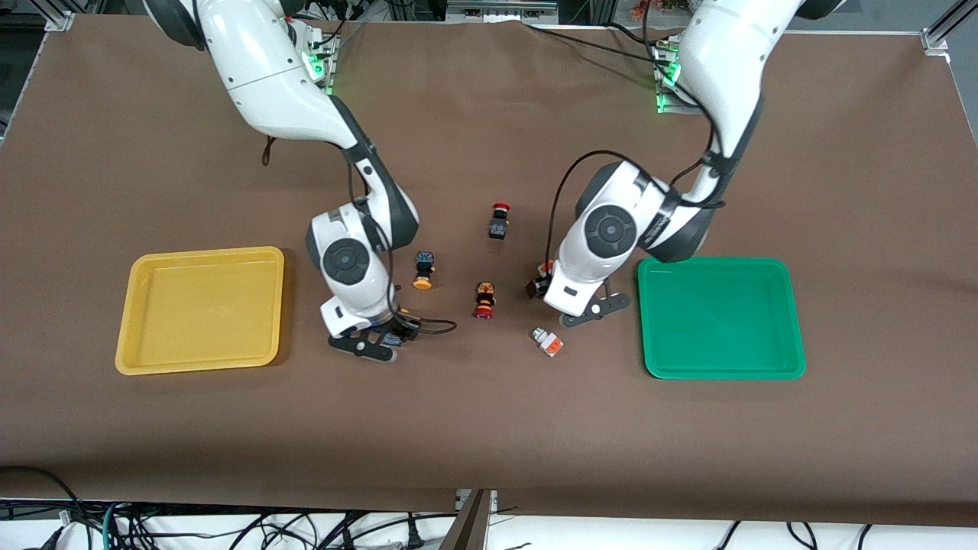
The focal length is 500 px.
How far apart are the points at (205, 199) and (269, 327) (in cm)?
37.1
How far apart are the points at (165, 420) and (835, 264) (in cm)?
147.1
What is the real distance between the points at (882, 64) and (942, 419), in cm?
89.4
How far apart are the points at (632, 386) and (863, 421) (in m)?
0.47
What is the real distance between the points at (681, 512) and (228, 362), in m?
0.94
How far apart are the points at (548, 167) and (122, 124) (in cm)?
105.4
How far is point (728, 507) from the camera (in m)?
0.96
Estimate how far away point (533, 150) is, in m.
1.21
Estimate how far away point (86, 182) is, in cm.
118.4
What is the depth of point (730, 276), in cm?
110.4
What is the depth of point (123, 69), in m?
1.29
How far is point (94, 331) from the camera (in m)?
1.07
